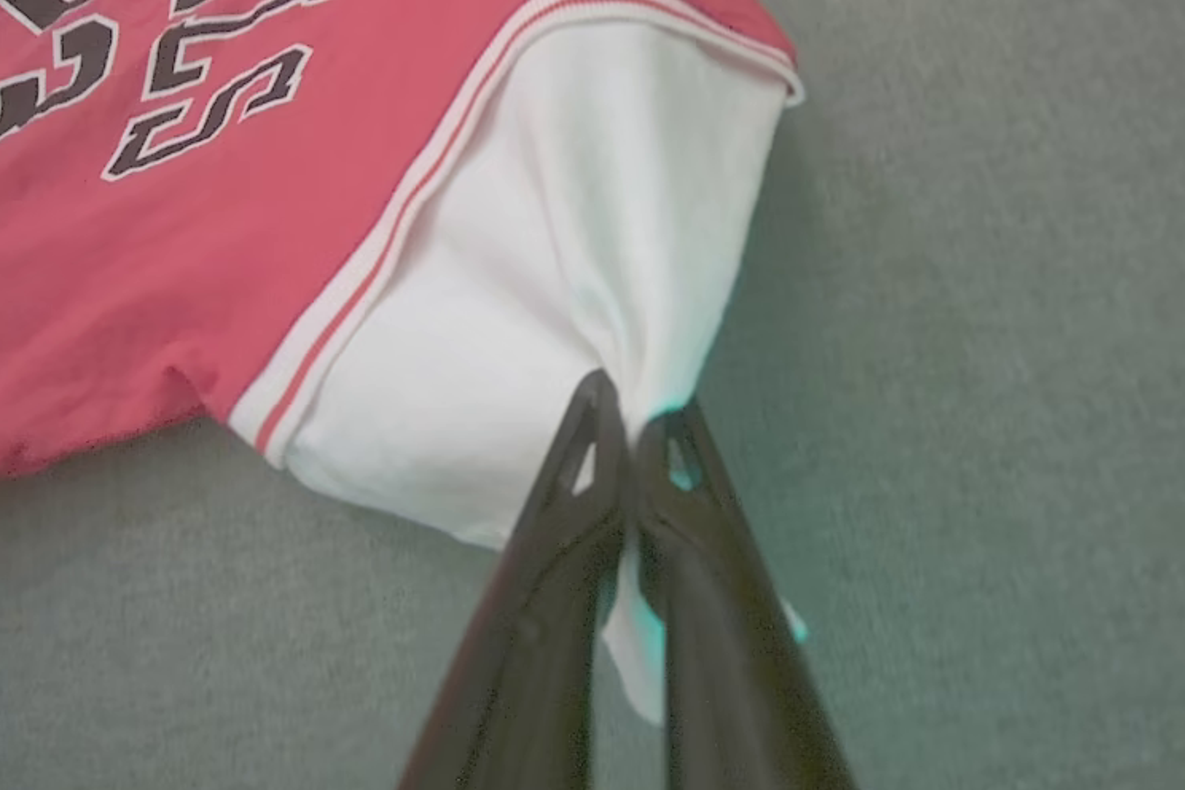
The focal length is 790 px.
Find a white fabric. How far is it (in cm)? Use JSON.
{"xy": [580, 230], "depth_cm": 11.4}
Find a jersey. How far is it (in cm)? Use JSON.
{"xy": [105, 86], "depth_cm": 23.7}
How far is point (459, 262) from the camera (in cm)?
14.9
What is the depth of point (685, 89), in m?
0.131
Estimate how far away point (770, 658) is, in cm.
6.3
